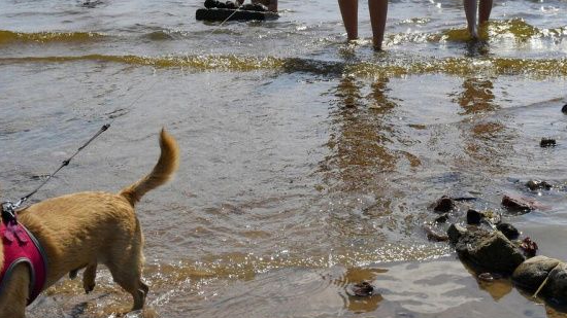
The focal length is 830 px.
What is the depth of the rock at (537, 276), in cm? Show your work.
Opposite edges: (545, 256), (519, 289)
Physical size ≈ 16.6 cm
Apparent size = √((545 − 519)² + (289 − 256)²) = 42 px
Depth = focal length × physical size ÷ apparent size = 830 × 16.6 ÷ 42 = 328.0 cm
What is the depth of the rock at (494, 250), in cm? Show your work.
Opposite edges: (456, 253), (523, 253)
Physical size ≈ 27.6 cm
Apparent size = 523 − 456 = 67 px
Depth = focal length × physical size ÷ apparent size = 830 × 27.6 ÷ 67 = 341.9 cm
